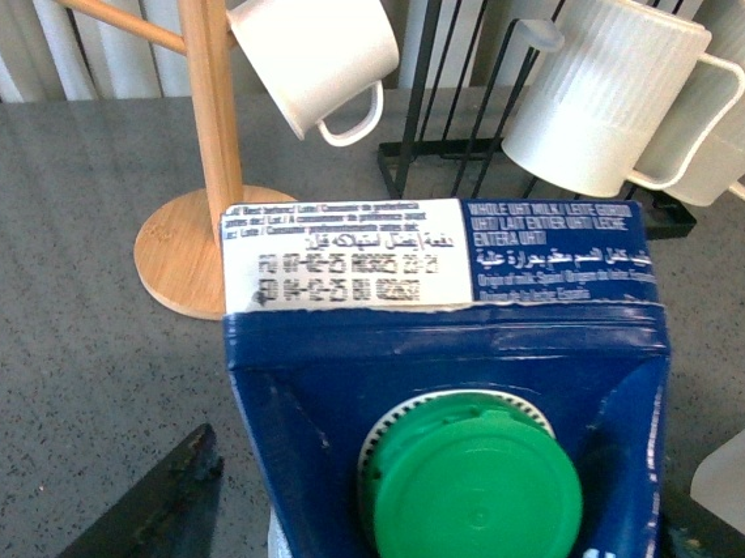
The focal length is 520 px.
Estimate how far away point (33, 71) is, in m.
0.47
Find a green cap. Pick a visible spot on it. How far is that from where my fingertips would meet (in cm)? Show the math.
Where the fingertips would meet: at (381, 431), depth ≈ 10.2 cm
Green cap: at (467, 502), depth ≈ 7.0 cm
Forward = object depth − fingertip depth = 7.0 − 10.2 = -3.2 cm
Right of the fingertips ≈ 0.9 cm
Down from the fingertips ≈ 0.3 cm
Total distance = √(forward² + right² + down²) = √((-3.2)² + 0.9² + 0.3²) = 3.3 cm
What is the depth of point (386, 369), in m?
0.07
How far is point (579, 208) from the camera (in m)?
0.08
